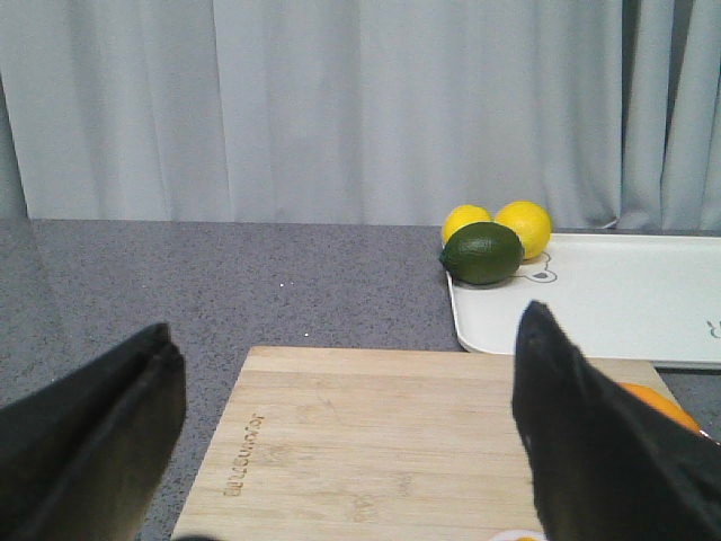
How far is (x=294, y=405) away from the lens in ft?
1.328

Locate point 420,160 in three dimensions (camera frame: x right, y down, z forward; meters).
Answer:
(0.078, -0.112, 0.729)

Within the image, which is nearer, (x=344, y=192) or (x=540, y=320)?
(x=540, y=320)

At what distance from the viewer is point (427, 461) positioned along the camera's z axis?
14.01 inches

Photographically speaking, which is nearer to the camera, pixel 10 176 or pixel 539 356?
pixel 539 356

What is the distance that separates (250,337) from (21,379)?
18.8cm

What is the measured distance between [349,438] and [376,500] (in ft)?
0.173

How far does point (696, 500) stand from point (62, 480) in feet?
0.250

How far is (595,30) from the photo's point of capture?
2.136 feet

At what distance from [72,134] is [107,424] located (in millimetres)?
763

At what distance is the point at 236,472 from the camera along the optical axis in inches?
13.70

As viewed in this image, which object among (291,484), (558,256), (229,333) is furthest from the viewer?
(558,256)

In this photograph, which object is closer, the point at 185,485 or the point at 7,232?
the point at 185,485

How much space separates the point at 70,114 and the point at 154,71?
0.133 metres

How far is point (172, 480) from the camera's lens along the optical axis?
0.364 metres

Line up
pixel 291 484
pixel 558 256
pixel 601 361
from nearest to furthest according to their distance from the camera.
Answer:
pixel 291 484 → pixel 601 361 → pixel 558 256

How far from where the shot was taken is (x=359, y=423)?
38.8 centimetres

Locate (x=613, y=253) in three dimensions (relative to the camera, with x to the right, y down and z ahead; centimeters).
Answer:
(30.6, 0.9, 67.6)

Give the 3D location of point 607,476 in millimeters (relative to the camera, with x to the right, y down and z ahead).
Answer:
(35, 33, 79)

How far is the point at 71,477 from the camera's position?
0.233 feet

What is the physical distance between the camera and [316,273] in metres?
0.638

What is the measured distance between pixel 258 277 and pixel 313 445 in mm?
288

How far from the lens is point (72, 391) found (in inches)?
3.04
